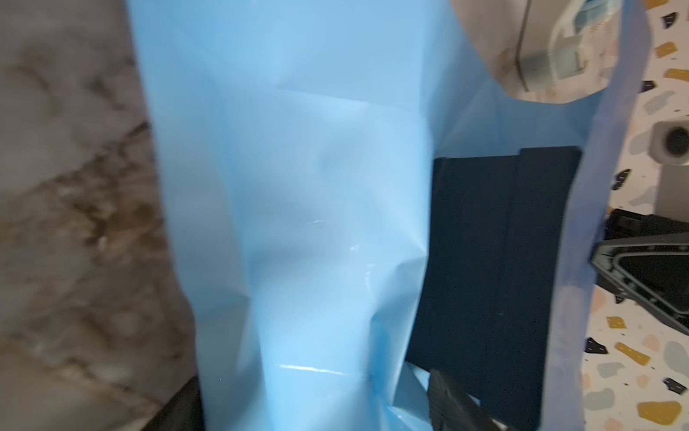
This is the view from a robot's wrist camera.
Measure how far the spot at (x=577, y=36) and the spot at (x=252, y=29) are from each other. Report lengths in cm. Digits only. 30
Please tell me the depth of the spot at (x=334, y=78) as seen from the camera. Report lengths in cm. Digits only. 10
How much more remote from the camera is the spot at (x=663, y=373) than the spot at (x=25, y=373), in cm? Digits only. 53
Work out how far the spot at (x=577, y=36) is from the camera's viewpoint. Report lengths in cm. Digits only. 27
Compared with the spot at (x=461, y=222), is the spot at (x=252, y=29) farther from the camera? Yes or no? no
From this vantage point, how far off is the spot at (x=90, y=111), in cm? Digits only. 7
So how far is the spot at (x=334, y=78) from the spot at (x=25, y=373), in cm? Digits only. 12
